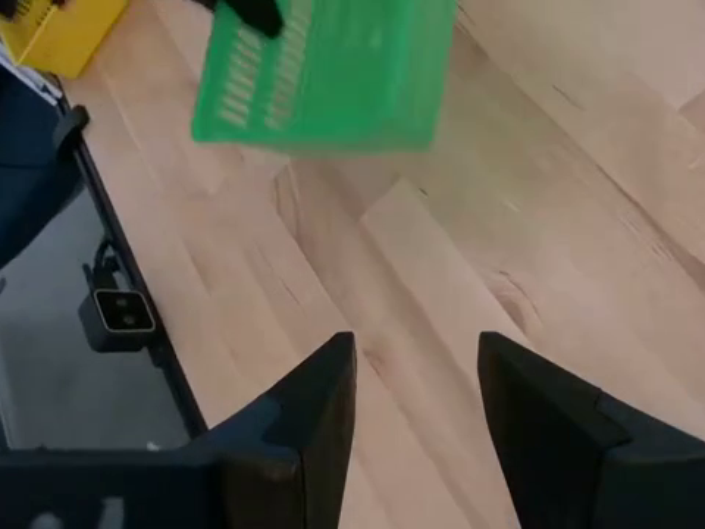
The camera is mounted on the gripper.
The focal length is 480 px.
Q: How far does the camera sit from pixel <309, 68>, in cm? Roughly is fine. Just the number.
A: 28
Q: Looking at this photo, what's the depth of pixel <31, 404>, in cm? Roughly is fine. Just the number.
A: 191
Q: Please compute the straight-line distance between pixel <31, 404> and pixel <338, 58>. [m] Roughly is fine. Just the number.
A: 2.16
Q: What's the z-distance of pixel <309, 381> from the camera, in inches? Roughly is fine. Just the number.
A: 3
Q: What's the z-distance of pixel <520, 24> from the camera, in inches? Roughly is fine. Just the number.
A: 12
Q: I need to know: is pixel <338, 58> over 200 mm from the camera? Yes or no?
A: yes
